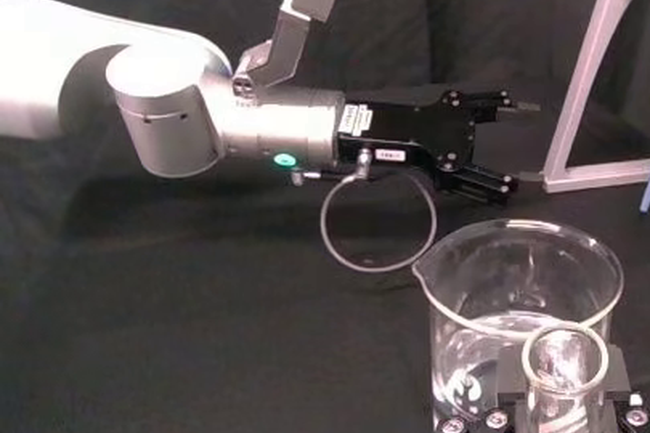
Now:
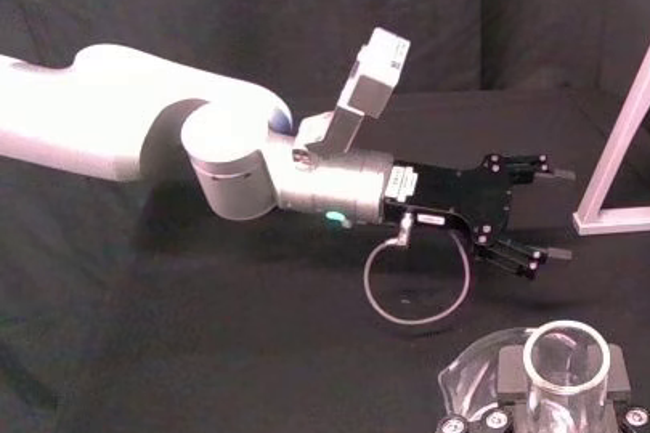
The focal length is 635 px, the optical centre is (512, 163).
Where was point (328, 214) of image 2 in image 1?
[276, 157]
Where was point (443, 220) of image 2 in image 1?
[403, 155]
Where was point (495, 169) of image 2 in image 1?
[455, 103]
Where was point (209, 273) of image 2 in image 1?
[146, 253]
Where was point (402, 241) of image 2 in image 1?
[360, 176]
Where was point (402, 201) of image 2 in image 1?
[357, 135]
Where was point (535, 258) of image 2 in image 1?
[506, 183]
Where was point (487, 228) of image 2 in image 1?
[452, 155]
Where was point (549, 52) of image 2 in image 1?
[498, 42]
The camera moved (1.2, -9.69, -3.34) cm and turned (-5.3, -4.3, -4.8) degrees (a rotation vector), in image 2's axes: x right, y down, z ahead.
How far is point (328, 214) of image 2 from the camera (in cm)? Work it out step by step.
In image 1: (276, 157)
Lens distortion: small
Without the rotation = (276, 157) rotated by (5.3, 4.3, 4.8) degrees = (331, 81)
Shift in y = 81 - 214 = -133 px
Pixels from centre = 81 - 163 = -82 px
Depth = (focal length × move down - pixels from centre × move ahead) / shift = (635 × (-9.69) - (-82) × (-3.34)) / (-133) = (-6153.15 - 273.88) / (-133) = -6427.03 / (-133) = 48.3 cm
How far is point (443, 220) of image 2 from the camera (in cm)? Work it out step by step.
In image 1: (403, 155)
Lens distortion: small
Without the rotation = (403, 155) rotated by (5.3, 4.3, 4.8) degrees = (454, 89)
Shift in y = 89 - 220 = -131 px
Pixels from centre = 89 - 163 = -74 px
Depth = (focal length × move down - pixels from centre × move ahead) / shift = (635 × (-9.69) - (-74) × (-3.34)) / (-131) = (-6153.15 - 247.16) / (-131) = -6400.31 / (-131) = 48.9 cm
